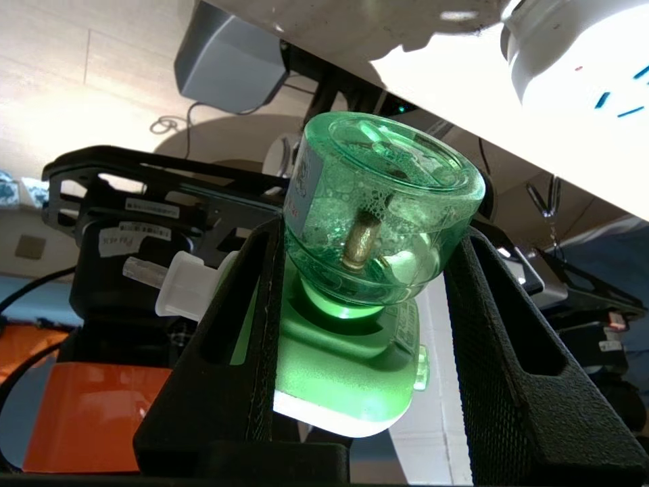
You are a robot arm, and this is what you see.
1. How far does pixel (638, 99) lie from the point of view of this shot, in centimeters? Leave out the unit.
14.1
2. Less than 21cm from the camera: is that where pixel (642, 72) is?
yes
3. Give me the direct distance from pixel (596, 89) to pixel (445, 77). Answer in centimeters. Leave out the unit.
5.6
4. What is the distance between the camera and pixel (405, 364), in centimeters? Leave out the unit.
12.5
